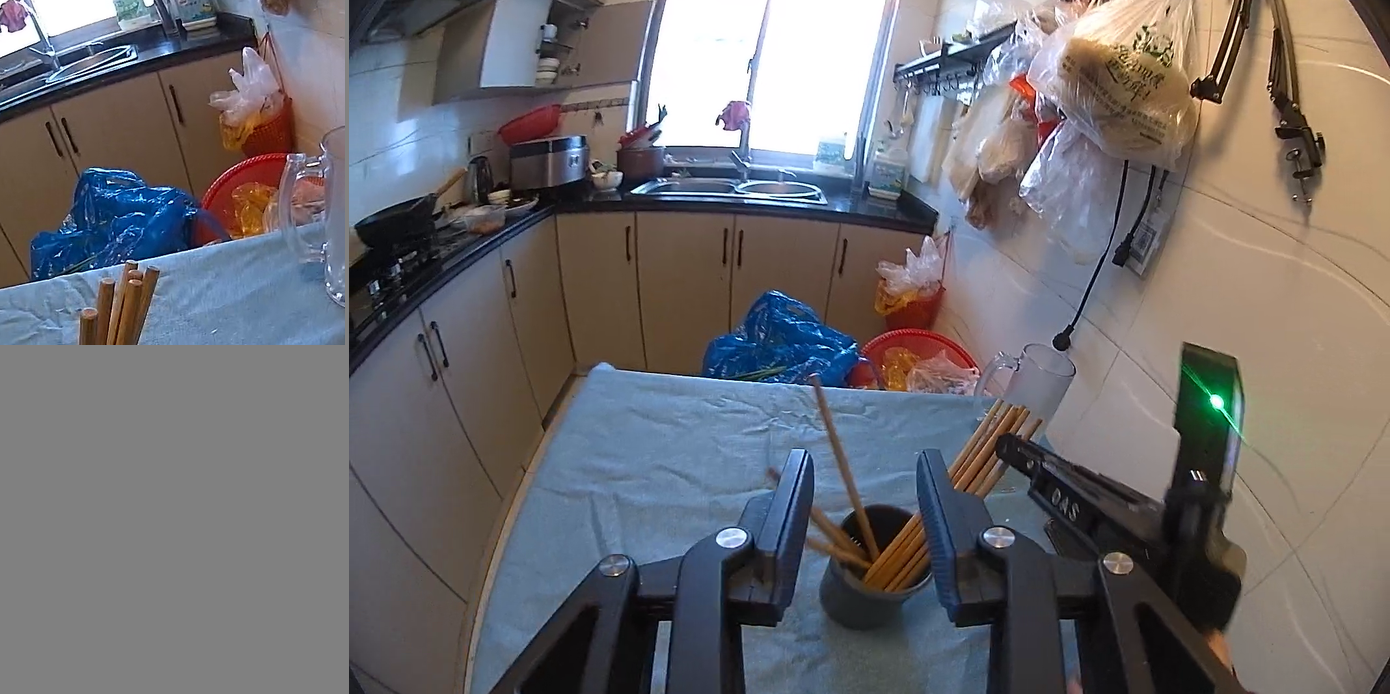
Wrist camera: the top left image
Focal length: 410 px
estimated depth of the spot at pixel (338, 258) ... 0.35 m
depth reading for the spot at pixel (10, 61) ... 1.81 m
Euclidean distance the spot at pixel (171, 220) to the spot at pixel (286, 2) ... 0.56 m
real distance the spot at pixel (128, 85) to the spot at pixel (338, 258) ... 1.06 m
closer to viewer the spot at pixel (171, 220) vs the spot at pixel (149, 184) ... The spot at pixel (171, 220)
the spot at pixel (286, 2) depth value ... 0.84 m
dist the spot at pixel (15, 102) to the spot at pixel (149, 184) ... 0.55 m
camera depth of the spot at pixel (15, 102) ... 1.32 m
